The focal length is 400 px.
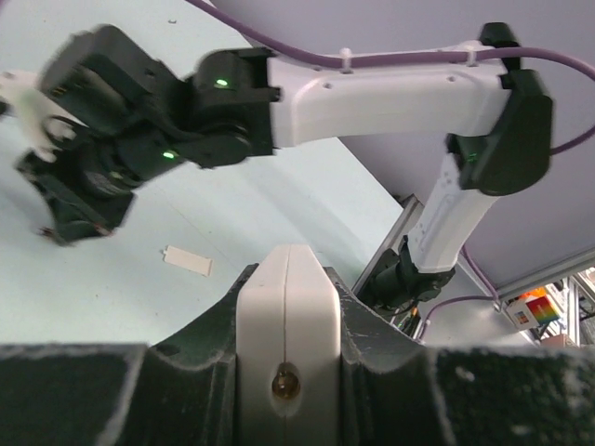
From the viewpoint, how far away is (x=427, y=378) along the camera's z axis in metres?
0.033

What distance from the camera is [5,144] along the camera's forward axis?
0.459 meters

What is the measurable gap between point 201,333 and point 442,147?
0.832 metres

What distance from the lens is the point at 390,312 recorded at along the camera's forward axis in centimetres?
65.8

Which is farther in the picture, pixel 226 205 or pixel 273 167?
pixel 273 167

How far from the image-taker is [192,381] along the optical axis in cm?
3.2

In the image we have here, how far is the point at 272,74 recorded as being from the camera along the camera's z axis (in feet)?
0.989

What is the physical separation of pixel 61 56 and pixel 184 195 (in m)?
0.293

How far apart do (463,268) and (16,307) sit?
81.1 centimetres

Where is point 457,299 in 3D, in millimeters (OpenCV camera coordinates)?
(328, 157, 814)

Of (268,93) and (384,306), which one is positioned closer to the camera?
(268,93)

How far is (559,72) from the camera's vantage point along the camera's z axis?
667 millimetres

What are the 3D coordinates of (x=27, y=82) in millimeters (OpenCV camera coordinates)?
(-219, -114, 322)

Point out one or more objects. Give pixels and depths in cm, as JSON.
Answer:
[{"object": "remote", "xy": [287, 321], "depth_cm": 7.2}]

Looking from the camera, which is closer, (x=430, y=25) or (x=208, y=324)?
(x=208, y=324)

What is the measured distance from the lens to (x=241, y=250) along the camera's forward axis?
22.53 inches

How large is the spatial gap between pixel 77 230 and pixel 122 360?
0.440 metres

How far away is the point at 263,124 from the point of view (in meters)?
0.302
